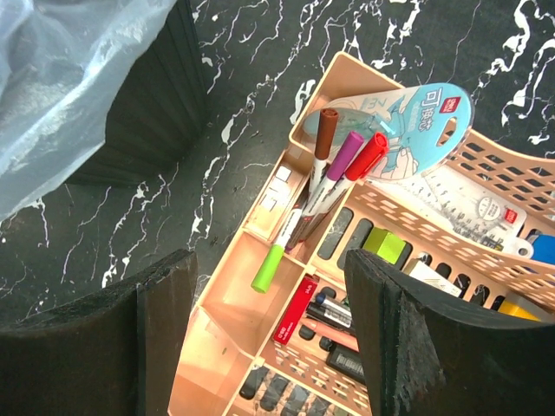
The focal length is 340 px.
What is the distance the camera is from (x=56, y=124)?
0.084 m

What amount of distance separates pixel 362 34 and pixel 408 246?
9.12 inches

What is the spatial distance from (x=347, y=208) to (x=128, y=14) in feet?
0.953

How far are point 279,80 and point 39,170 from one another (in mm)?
306

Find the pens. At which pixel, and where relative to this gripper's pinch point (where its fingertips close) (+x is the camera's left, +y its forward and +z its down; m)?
(334, 165), offset (-0.050, 0.106, -0.051)

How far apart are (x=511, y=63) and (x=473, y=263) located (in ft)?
0.742

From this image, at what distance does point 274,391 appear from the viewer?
0.342m

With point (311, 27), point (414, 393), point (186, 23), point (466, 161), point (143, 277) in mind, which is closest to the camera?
point (414, 393)

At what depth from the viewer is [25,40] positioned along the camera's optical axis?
8.0 cm

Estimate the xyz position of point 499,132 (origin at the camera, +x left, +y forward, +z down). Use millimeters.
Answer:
(-241, 367, -86)

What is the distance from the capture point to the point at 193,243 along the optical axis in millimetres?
348

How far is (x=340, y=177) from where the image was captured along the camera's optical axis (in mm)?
266

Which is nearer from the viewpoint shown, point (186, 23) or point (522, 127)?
point (186, 23)

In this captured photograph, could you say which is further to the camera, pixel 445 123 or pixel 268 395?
pixel 268 395

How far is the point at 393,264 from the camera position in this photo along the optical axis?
0.333 m

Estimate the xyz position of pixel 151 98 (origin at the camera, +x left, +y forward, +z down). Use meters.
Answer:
(0.073, 0.196, -0.065)

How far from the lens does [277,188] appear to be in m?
0.339

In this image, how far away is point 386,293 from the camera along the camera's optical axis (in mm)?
98
